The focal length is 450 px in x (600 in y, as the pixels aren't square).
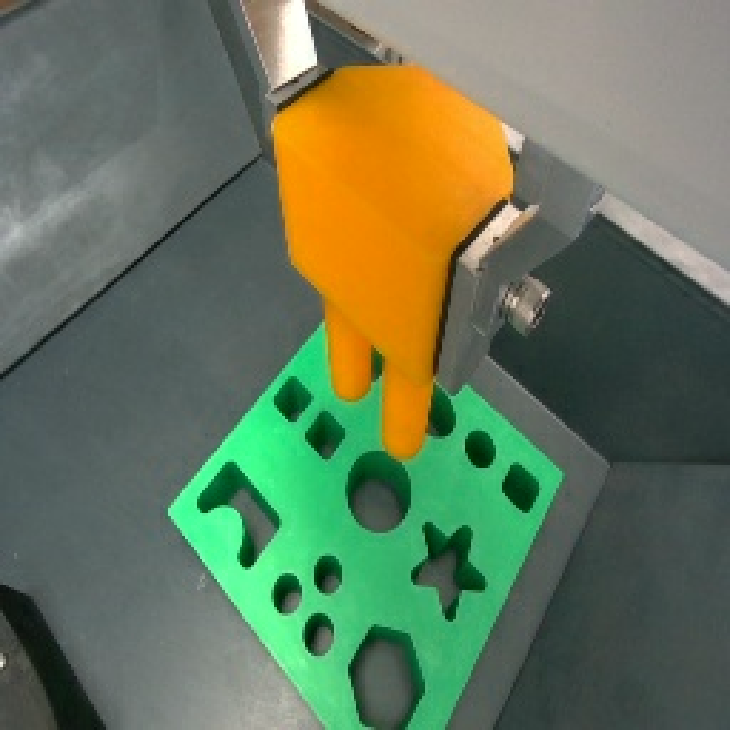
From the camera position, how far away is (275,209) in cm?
55.0

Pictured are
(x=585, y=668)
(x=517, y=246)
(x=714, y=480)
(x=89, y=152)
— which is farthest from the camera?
(x=89, y=152)

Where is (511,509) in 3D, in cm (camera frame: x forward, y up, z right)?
(35.6, -8.7, 12.4)

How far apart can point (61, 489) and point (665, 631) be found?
495mm

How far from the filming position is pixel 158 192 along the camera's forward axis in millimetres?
516

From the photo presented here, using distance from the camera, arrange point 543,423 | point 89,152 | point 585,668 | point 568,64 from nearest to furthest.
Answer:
point 568,64 < point 585,668 < point 543,423 < point 89,152

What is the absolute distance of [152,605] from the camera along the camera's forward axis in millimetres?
364

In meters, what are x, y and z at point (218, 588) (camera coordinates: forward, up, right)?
(0.372, -0.141, -0.116)

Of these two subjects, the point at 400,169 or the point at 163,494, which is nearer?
the point at 400,169

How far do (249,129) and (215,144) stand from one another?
1.91 inches

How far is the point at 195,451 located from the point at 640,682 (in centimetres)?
37.8

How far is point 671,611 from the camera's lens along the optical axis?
0.310m

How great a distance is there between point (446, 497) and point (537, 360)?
152 millimetres

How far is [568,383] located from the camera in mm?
420

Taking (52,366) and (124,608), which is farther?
(52,366)

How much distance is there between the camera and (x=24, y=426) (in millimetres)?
424

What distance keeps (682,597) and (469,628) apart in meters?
0.150

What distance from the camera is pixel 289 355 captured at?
46.6 centimetres

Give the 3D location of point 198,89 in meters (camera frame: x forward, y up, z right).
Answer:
(0.536, 0.251, -0.192)

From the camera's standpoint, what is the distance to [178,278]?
502 millimetres

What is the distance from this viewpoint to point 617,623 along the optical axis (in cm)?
32.7

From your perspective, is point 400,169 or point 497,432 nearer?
point 400,169

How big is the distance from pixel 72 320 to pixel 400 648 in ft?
1.365
